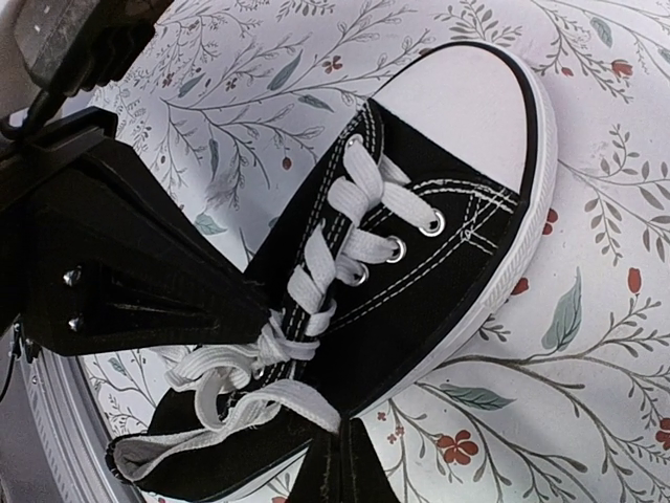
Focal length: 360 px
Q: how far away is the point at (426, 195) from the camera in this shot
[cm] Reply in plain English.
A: Roughly 11 centimetres from the viewpoint.
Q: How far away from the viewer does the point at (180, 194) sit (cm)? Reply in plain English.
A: 23 centimetres or so.
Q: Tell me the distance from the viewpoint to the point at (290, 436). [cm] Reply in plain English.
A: The depth is 12 centimetres.
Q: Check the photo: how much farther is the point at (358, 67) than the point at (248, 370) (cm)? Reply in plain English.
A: 8 centimetres, approximately.
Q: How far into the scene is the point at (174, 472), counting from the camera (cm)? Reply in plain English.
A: Approximately 13 centimetres.
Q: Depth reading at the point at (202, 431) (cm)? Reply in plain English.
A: Approximately 13 centimetres.
